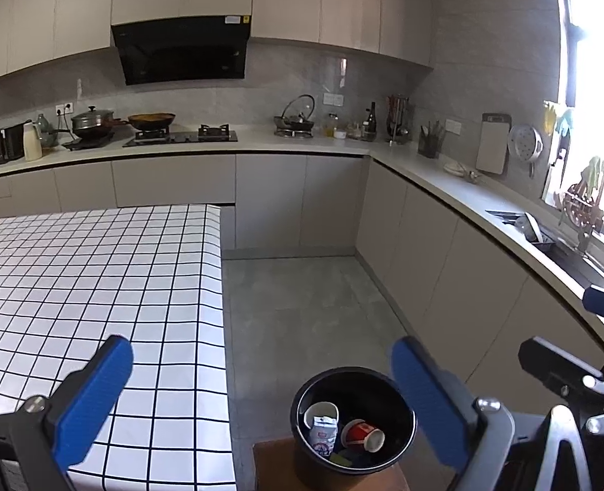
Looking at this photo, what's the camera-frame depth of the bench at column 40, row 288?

about 0.378 m

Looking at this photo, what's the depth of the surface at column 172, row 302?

about 0.415 m

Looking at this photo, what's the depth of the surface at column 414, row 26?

about 1.638 m

